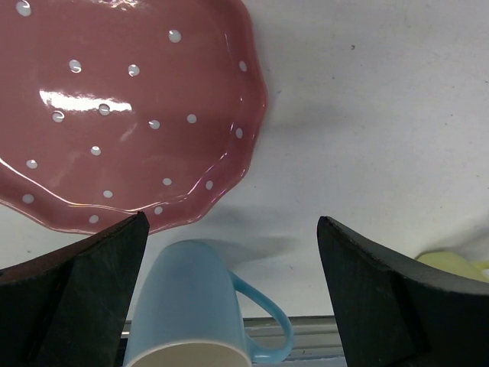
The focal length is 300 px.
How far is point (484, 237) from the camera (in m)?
0.325
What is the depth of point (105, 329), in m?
0.105
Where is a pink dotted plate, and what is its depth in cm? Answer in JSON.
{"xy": [129, 107], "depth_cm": 19.2}
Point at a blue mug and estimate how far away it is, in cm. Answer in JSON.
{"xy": [192, 306], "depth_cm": 19.3}
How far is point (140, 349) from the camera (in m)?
0.173
